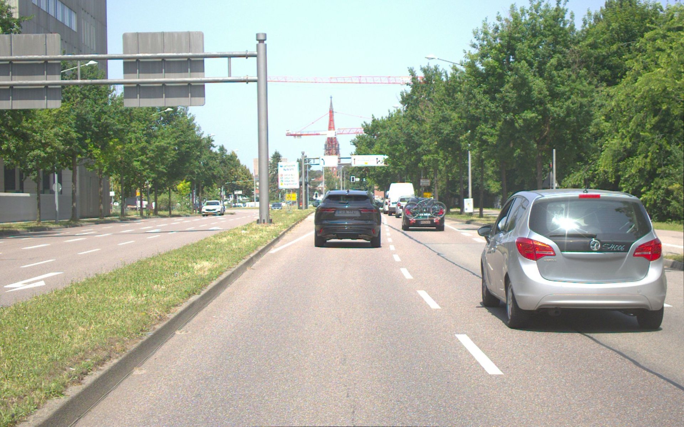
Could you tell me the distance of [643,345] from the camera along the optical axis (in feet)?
40.6

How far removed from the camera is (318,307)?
640 inches

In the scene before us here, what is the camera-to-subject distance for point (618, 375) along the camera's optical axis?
10.3 m

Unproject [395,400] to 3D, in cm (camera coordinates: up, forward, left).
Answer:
(-140, 897, -41)

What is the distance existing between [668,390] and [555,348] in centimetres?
279

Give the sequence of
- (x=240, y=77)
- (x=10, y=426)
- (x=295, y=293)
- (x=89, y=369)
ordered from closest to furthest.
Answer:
(x=10, y=426)
(x=89, y=369)
(x=295, y=293)
(x=240, y=77)

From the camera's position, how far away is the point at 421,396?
922cm

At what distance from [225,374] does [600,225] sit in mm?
4557

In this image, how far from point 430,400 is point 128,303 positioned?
18.3ft

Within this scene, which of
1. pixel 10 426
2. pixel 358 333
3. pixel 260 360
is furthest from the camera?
pixel 358 333

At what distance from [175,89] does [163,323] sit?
38029mm

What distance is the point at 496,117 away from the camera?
61019mm

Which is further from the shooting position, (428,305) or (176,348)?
(428,305)

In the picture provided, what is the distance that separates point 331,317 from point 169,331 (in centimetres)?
318

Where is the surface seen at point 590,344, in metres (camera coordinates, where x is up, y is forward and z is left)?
(-1.37, 12.44, -2.56)

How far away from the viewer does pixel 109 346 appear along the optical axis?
396 inches

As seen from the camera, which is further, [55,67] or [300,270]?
[55,67]

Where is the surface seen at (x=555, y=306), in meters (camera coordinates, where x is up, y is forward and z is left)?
(-1.00, 12.69, -2.24)

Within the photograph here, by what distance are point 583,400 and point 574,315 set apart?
360 centimetres

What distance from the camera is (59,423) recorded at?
287 inches

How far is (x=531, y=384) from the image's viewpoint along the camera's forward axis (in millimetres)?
9697

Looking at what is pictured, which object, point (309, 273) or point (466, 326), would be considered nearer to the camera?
point (466, 326)

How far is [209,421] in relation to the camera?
8179 mm
